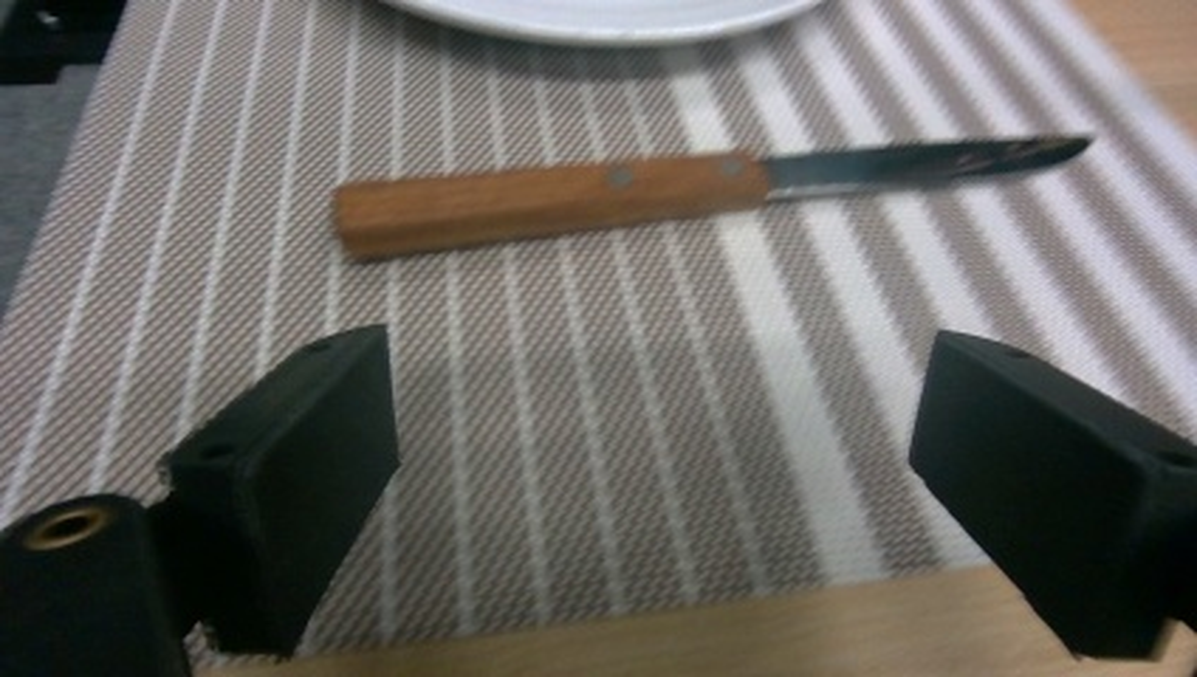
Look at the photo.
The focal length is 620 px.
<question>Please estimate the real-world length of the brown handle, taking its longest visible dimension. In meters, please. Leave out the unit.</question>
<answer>0.099</answer>
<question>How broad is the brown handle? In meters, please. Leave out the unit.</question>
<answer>0.015</answer>
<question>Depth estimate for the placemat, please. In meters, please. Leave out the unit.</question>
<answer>0.128</answer>
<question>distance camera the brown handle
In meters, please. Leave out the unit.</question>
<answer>0.133</answer>
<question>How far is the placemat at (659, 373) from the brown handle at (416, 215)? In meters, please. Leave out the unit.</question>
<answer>0.063</answer>
